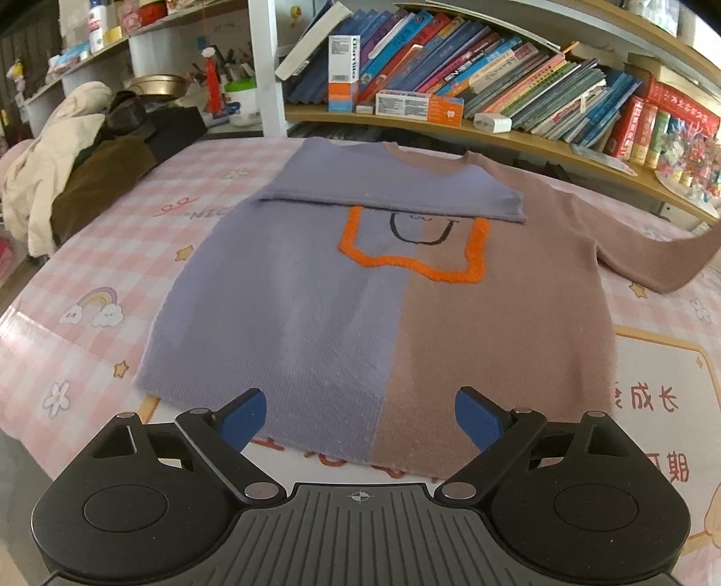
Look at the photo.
Could you work out the distance between the sweater at <370, 298> and the surface at <213, 204>, in cm? Just the number. Answer: 25.3
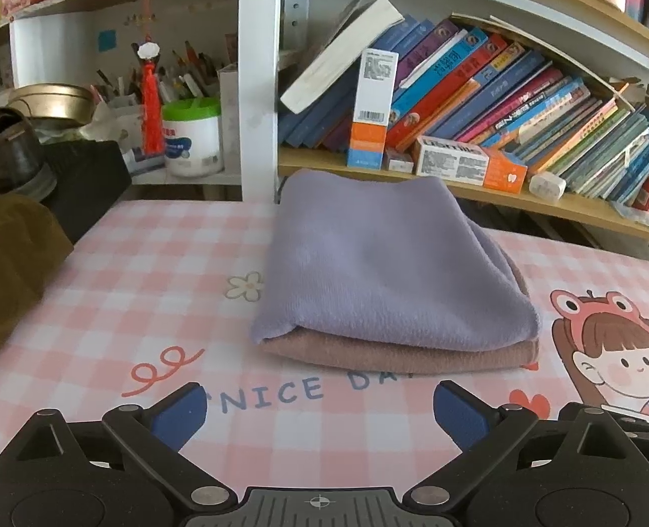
Could you work out the distance between the table at <128, 270> and the bookshelf at <496, 195>, in cm? Just the number. Answer: 41.8
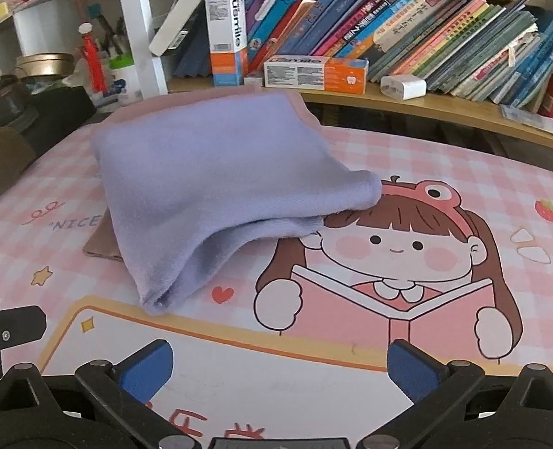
Could you work out the distance between the lilac garment at <220, 183> and the surface at <549, 200>, in cm? Just the number. Answer: 36.9
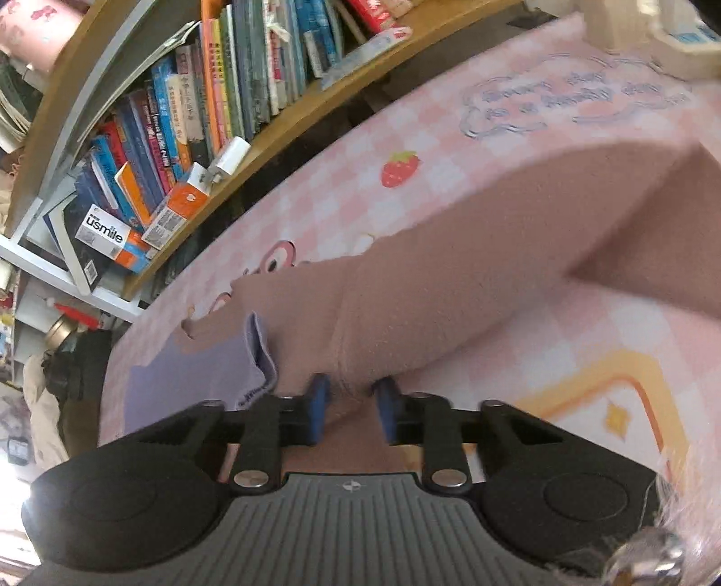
Could you work out the distance between the shelved box at <106, 235> and the surface at <503, 124>, in cm? Just the number. Answer: 55.5
